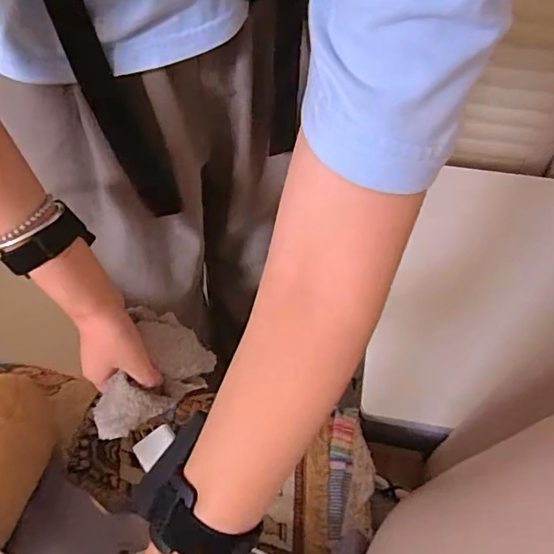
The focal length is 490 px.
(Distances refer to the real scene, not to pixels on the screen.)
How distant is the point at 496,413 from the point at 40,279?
56.3 cm

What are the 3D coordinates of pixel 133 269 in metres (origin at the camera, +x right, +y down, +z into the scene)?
(-0.174, -0.009, 0.603)

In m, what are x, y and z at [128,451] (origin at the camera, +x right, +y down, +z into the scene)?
(-0.171, 0.201, 0.572)

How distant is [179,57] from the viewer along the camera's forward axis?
41.6 cm

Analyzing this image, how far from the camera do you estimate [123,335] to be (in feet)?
1.371

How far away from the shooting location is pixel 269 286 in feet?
0.814

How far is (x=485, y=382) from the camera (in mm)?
662

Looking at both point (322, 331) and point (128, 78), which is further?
point (128, 78)

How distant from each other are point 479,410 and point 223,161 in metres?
0.470

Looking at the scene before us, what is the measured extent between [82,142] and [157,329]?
19.4 cm

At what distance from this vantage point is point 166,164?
49.1 cm

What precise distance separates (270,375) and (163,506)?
96mm

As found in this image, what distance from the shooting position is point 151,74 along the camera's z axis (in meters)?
0.430

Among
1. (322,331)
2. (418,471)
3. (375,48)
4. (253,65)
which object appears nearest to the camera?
(375,48)

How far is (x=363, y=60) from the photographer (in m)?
0.179

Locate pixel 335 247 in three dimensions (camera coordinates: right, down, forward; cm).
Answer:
(2.6, -1.3, 22.0)

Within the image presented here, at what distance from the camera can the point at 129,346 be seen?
0.424 m

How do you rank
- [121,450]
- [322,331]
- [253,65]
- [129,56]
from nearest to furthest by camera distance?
[322,331]
[129,56]
[253,65]
[121,450]

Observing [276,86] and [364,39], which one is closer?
[364,39]

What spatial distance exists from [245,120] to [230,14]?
0.417 ft

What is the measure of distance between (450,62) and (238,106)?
36.0 cm

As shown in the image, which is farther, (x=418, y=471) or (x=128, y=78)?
(x=418, y=471)

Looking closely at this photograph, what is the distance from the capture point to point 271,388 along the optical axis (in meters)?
0.238
